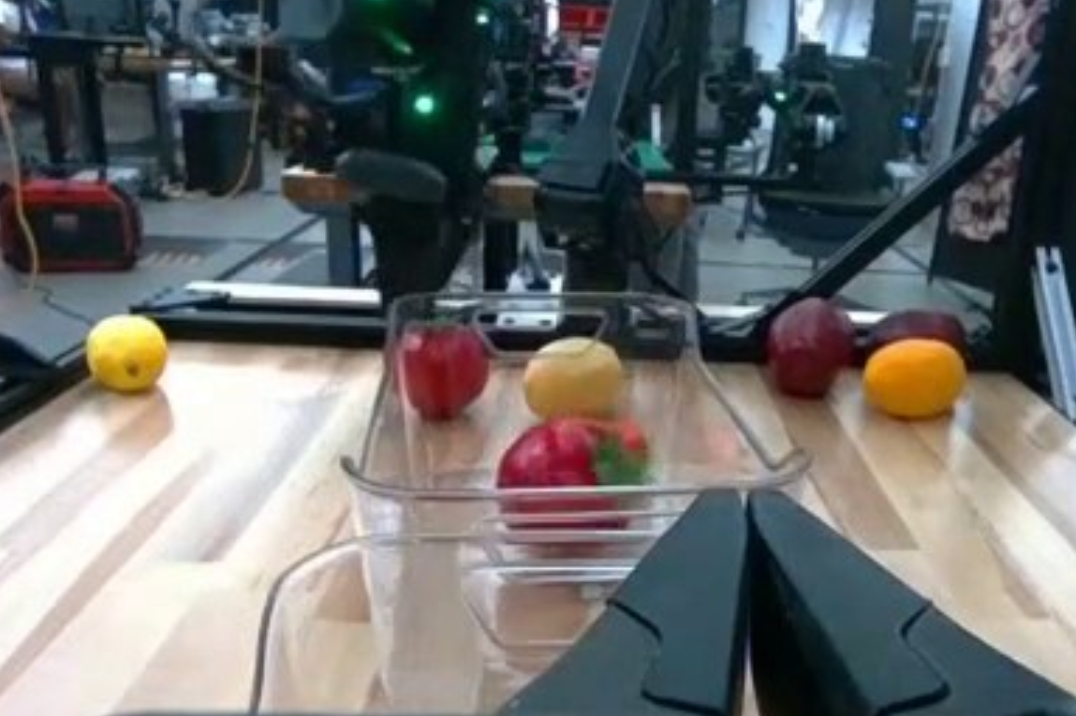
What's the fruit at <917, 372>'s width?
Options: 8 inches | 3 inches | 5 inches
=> 3 inches
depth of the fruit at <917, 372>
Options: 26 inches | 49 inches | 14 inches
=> 26 inches
